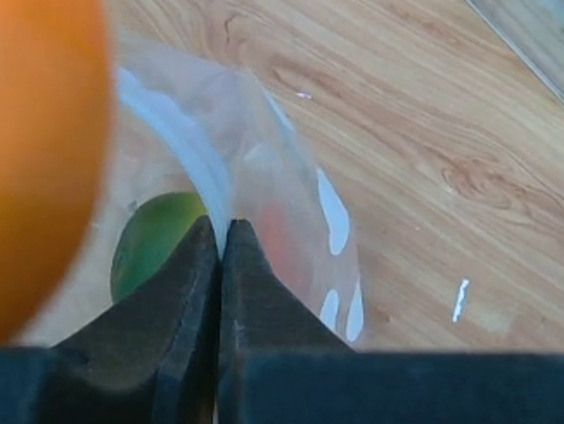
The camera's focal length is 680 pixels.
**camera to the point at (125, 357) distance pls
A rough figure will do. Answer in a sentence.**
The camera is separated from the point at (125, 357) by 8 cm.

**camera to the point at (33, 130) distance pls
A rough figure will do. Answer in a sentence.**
The camera is separated from the point at (33, 130) by 8 cm.

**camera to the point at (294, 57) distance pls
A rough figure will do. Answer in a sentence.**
The camera is separated from the point at (294, 57) by 43 cm.

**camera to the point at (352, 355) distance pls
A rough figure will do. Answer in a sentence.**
The camera is separated from the point at (352, 355) by 3 cm.

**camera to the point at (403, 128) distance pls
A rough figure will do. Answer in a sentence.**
The camera is separated from the point at (403, 128) by 43 cm.

